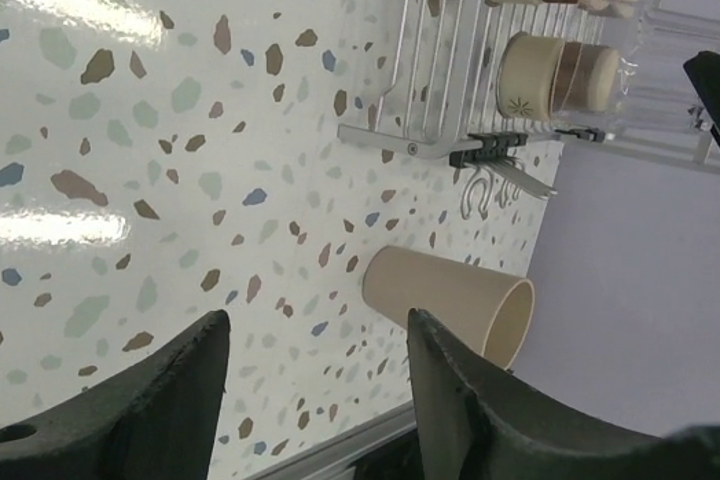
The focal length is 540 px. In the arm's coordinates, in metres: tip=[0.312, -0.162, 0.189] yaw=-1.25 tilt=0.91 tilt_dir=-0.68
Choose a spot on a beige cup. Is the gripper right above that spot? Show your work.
Beige cup: at (485, 304)
Going straight down, the gripper lands at: (57, 180)
Gap right in the image ≈ 0.237 m
Gap up in the image ≈ -0.127 m
Image right, in the arm's axes = (cos(yaw), sin(yaw)) = (cos(-1.25), sin(-1.25)) = (0.315, -0.949)
Image up, in the arm's axes = (-sin(yaw), cos(yaw)) = (0.949, 0.315)
Move = gap right · image right + gap up · image up = 0.237 · (0.315, -0.949) + (-0.127) · (0.949, 0.315) = (-0.046, -0.265) m
New position = tip + move = (0.312, -0.162) + (-0.046, -0.265) = (0.266, -0.427) m
Length of the move = √((-0.046)² + (-0.265)²) = 0.269 m
Lined up (within 0.02 m)? 0.269 ≥ 0.02, so no
